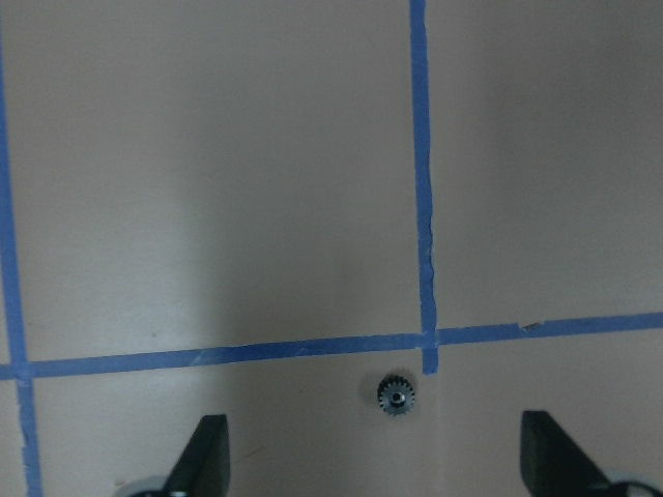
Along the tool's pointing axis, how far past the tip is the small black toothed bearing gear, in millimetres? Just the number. 120
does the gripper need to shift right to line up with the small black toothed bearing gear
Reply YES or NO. YES
